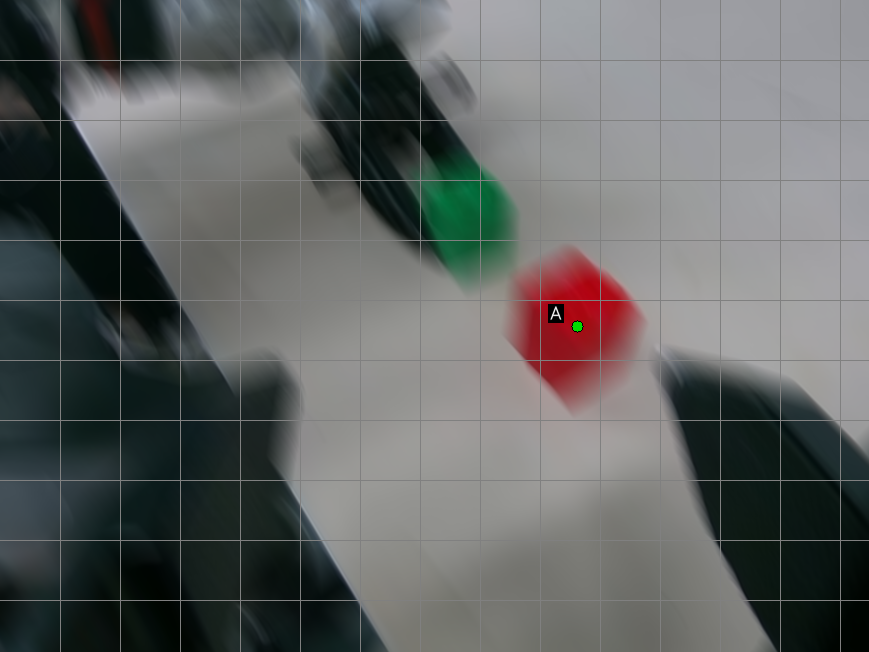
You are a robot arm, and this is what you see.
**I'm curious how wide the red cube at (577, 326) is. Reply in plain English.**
Maybe 4.7 cm.

